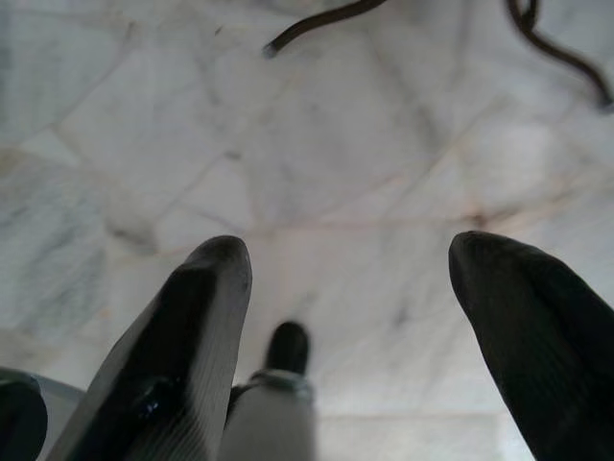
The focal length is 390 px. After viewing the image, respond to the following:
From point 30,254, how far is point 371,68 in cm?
80.9

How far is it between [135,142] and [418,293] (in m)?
0.650

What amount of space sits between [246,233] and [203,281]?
65.9cm

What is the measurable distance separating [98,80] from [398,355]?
844mm

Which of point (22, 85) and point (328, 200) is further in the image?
point (22, 85)

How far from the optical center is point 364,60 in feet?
2.729

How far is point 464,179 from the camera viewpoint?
70.8cm

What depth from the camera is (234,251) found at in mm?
92

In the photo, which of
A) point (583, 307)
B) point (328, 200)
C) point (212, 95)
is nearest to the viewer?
point (583, 307)

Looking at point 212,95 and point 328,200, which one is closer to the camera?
point 328,200

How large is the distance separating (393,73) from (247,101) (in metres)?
0.313

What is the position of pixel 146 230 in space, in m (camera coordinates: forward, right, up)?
(0.776, -0.323, -0.002)

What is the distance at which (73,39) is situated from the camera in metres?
0.879

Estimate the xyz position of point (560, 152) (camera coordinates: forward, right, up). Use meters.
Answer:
(0.734, 0.477, 0.147)

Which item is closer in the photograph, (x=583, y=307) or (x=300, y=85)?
(x=583, y=307)

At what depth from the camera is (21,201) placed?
834 millimetres

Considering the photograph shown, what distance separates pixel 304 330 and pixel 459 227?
32.0 cm

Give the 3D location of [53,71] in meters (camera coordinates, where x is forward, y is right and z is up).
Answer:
(0.871, -0.573, 0.356)

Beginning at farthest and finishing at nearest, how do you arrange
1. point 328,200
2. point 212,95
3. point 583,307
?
point 212,95 > point 328,200 > point 583,307

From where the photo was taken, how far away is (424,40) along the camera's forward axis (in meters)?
0.834

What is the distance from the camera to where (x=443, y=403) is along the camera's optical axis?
61.9cm

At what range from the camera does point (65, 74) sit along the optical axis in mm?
867

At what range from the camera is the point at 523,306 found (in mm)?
69
